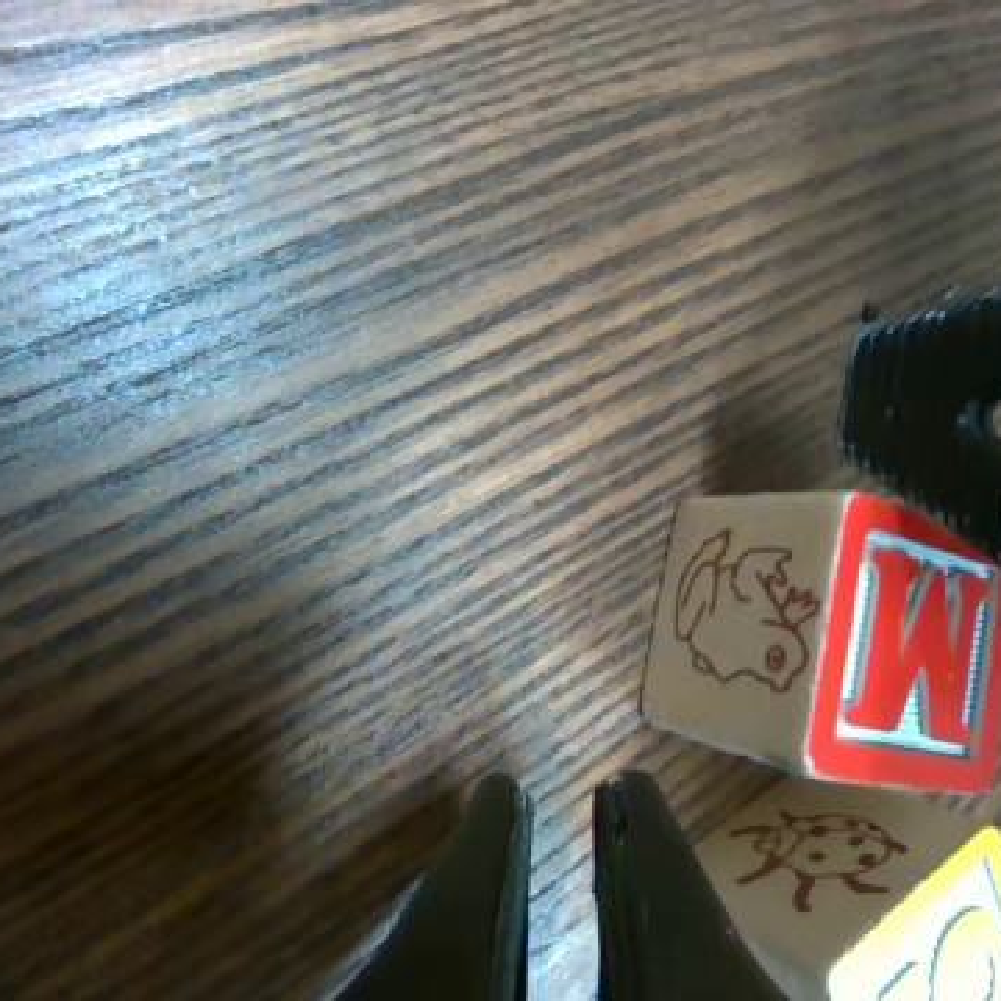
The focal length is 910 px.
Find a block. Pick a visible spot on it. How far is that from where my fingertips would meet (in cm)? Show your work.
Where the fingertips would meet: at (542, 823), depth ≈ 9.5 cm
Block: at (835, 615), depth ≈ 9.5 cm
Forward = object depth - fingertip depth = 9.5 - 9.5 = 0.0 cm
Right of the fingertips ≈ 3.1 cm
Down from the fingertips ≈ -2.2 cm
Distance = sqrt(forward^2 + right^2 + down^2) = sqrt(0.0^2 + 3.1^2 + (-2.2)^2) = 3.8 cm
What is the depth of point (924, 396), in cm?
9.7
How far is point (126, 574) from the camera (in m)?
0.090
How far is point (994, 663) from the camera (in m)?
0.105
